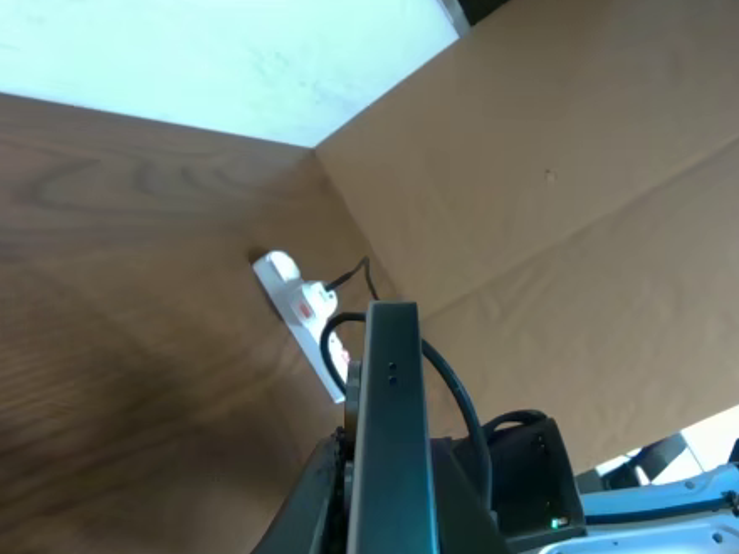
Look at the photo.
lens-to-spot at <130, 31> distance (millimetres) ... 521
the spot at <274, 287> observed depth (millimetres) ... 692
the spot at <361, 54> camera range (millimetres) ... 841
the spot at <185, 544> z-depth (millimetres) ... 414
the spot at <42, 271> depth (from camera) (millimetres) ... 438
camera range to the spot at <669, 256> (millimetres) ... 908
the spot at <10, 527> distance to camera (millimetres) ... 327
